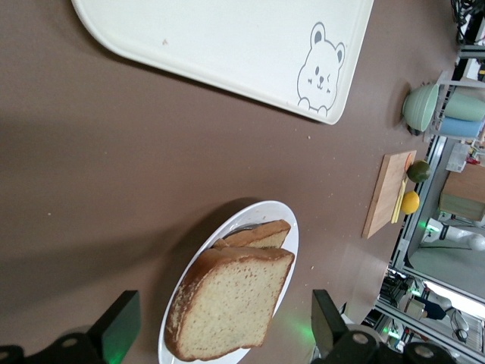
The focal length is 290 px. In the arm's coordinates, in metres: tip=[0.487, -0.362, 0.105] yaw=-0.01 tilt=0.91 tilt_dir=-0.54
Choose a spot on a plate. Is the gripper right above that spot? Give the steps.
Plate: pixel (265, 211)
Going straight down, the gripper lands at: (127, 222)
Offset right in the picture: about 0.140 m
Offset up in the picture: about -0.049 m (measured parallel to the ground, though from here the point appears above the landing spot)
Picture right, in the arm's axes = (cos(yaw), sin(yaw)) = (cos(-0.01), sin(-0.01)) = (1.000, -0.010)
Picture up, in the arm's axes = (-sin(yaw), cos(yaw)) = (0.010, 1.000)
Move = offset right * picture right + offset up * picture up = 0.140 * (1.000, -0.010) + (-0.049) * (0.010, 1.000) = (0.140, -0.050) m
Goal = tip + move = (0.487, -0.362) + (0.140, -0.050) = (0.627, -0.412) m
Length of the move = sqrt(0.140^2 + (-0.050)^2) = 0.149 m
Lined up (within 0.02 m)? 0.149 >= 0.02, so no
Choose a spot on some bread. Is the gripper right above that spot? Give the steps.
Bread: pixel (228, 292)
Going straight down, the gripper lands at: (127, 222)
Offset right in the picture: about 0.051 m
Offset up in the picture: about -0.079 m
Picture right, in the arm's axes = (cos(yaw), sin(yaw)) = (cos(-0.01), sin(-0.01)) = (1.000, -0.010)
Picture up, in the arm's axes = (-sin(yaw), cos(yaw)) = (0.010, 1.000)
Move = offset right * picture right + offset up * picture up = 0.051 * (1.000, -0.010) + (-0.079) * (0.010, 1.000) = (0.050, -0.080) m
Goal = tip + move = (0.487, -0.362) + (0.050, -0.080) = (0.537, -0.442) m
Length of the move = sqrt(0.050^2 + (-0.080)^2) = 0.094 m
Lined up (within 0.02 m)? 0.094 >= 0.02, so no
